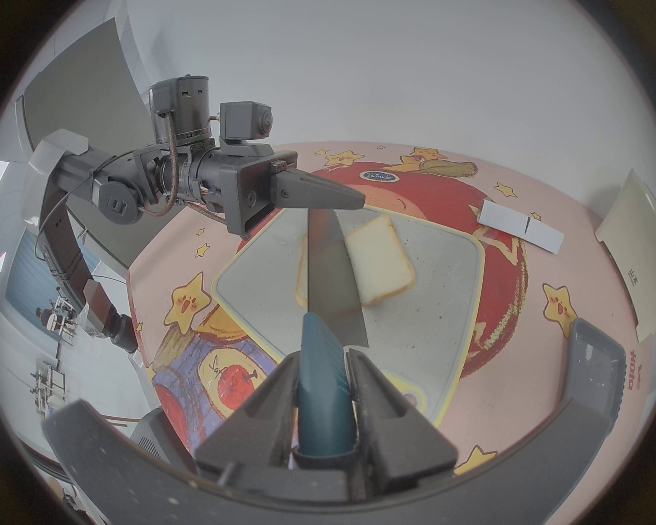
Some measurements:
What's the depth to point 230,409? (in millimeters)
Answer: Point 230,409 sits about 111 millimeters away.
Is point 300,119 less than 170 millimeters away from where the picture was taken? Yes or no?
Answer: no
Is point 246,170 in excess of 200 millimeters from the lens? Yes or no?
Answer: no
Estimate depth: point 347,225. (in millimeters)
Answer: Close to 207 millimeters.
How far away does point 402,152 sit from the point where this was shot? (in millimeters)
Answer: About 313 millimeters from the camera.
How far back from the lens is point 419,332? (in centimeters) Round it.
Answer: Maybe 12 centimeters.
